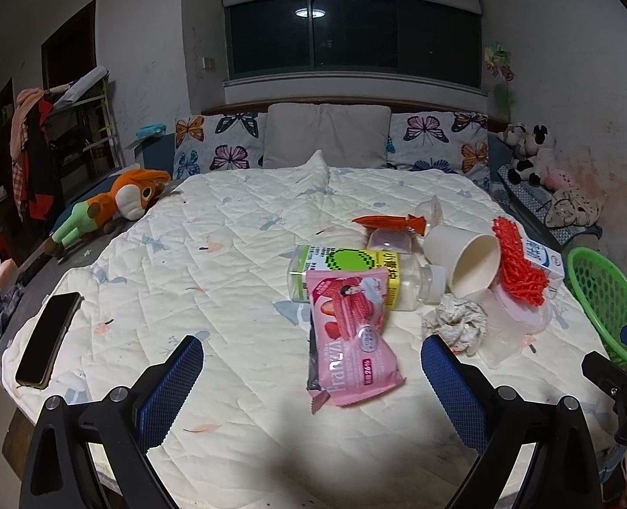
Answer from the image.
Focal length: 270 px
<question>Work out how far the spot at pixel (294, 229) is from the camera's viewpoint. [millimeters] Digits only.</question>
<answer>412</answer>
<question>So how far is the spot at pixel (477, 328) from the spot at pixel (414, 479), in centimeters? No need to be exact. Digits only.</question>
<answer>14</answer>
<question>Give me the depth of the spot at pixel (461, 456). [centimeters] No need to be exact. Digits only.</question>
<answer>14</answer>
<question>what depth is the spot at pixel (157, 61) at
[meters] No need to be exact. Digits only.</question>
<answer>1.14</answer>
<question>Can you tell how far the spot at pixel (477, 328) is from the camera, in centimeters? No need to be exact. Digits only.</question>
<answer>20</answer>
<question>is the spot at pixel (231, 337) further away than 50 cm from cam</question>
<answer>no</answer>
